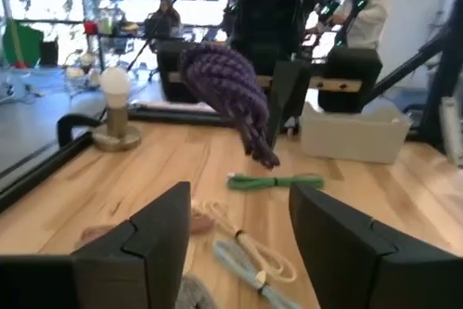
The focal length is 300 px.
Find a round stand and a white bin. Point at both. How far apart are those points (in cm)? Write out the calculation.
Round stand: pixel (108, 143), depth ≈ 58.6 cm
White bin: pixel (364, 136), depth ≈ 55.7 cm
Difference across the image ≈ 48.6 cm
Depth difference = 58.6 - 55.7 = 2.9 cm
Distance = √(difference across the image² + depth difference²) = √(48.6² + 2.9²) = 48.7 cm
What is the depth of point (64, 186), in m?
0.469
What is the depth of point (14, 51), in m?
4.006
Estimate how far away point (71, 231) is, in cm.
37.4
